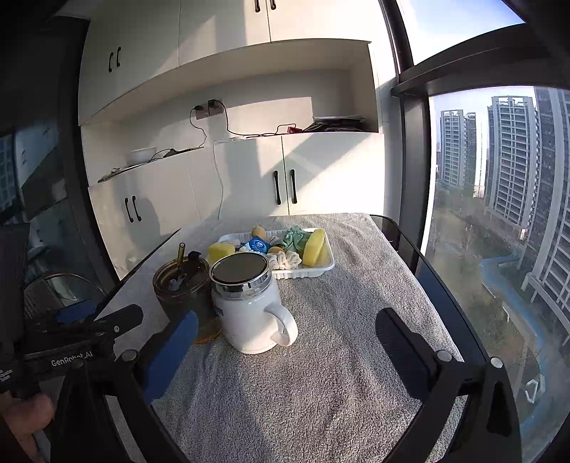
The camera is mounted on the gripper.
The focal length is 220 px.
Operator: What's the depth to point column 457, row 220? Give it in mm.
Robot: 735 mm
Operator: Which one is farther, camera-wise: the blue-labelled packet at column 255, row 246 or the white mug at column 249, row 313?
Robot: The blue-labelled packet
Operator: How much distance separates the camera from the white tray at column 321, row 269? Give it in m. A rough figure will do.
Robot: 0.39 m
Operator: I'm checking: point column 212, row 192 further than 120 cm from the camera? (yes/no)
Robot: No
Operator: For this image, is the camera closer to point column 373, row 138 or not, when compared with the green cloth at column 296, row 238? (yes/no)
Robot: No
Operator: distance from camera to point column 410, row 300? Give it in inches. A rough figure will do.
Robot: 13 in
